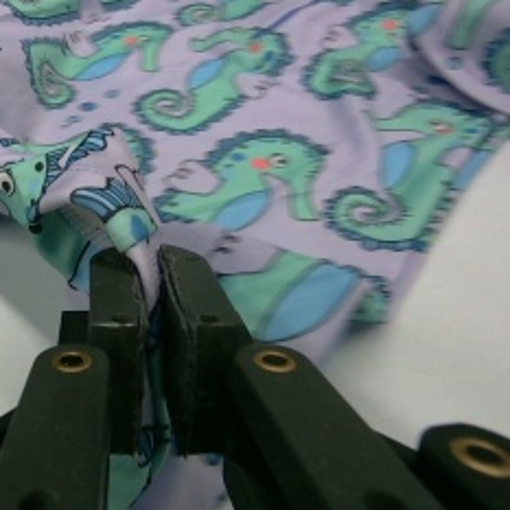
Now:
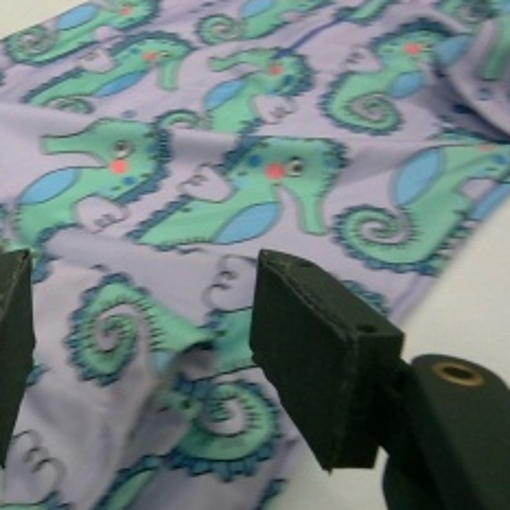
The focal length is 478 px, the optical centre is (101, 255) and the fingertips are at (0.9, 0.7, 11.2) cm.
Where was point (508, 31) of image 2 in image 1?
out of view
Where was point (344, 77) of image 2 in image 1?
[323, 54]
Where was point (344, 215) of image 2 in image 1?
[335, 200]
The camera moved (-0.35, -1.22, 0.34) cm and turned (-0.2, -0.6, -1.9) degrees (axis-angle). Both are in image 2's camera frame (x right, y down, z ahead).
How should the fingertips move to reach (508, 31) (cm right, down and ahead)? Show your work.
Same point in image 1: out of view, so can't triangulate
Depth by eye ≈ 22.6 cm
Right of the camera ≈ 19.4 cm
Down from the camera ≈ -10.7 cm
Offset = (right, down, depth) - fingertips = (19.4, -10.7, 22.6) - (0.9, 0.7, 11.2) = (18.5, -11.4, 11.4) cm
Between the fingers? no
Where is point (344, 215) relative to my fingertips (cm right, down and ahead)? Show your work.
Same point in image 1: (335, 200)
Lens distortion: small
Corrected for the turn = (335, 200) rotated by (0.2, 0.6, 1.9) degrees = (343, 206)
Disparity in y = 206 - 215 = -9 px, too small to triangulate
Depth by eye ≈ 21.0 cm
Right of the camera = (x - centre x) * depth / focal length = (344 - 101) * 21.0 / 478 = 10.7 cm
Down from the camera = (y - centre y) * depth / focal length = (215 - 255) * 21.0 / 478 = -1.8 cm
Offset = (right, down, depth) - fingertips = (10.7, -1.8, 21.0) - (0.9, 0.7, 11.2) = (9.8, -2.5, 9.8) cm
Between the fingers? no
